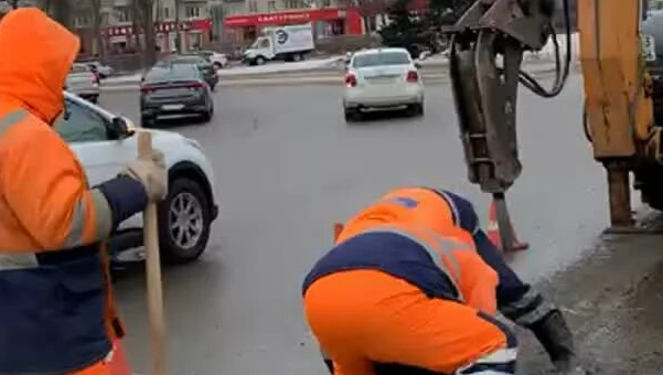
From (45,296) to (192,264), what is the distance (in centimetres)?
648

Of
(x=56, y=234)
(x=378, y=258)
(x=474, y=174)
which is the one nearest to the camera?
(x=56, y=234)

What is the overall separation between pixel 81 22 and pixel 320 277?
7121cm

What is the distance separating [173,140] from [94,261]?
6.31 metres

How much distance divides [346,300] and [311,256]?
5936 millimetres

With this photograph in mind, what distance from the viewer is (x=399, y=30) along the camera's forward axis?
52.3 m

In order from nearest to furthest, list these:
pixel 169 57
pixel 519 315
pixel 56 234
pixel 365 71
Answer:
pixel 56 234 → pixel 519 315 → pixel 365 71 → pixel 169 57

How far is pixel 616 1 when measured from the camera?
9.30 meters

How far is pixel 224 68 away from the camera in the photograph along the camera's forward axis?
73184 mm

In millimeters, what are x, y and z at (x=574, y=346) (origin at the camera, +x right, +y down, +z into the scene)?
(1205, 792, 6229)

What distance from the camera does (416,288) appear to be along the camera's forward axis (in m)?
4.41

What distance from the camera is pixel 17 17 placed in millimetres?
3907

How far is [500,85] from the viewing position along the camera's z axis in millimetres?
8117

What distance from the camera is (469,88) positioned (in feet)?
26.5

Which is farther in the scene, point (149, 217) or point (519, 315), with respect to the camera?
point (519, 315)

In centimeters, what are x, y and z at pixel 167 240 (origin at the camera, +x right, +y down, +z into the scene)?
(-132, 43, 998)

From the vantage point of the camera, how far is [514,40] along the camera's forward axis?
323 inches

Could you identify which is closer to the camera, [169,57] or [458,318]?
[458,318]

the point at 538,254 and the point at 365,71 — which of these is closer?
the point at 538,254

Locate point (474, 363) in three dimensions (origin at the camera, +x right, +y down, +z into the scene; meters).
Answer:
(0.51, 0.63, 4.48)

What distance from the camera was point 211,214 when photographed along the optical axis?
10.5 meters

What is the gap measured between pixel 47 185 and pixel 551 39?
5.49 metres

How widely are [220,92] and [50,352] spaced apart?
134 ft
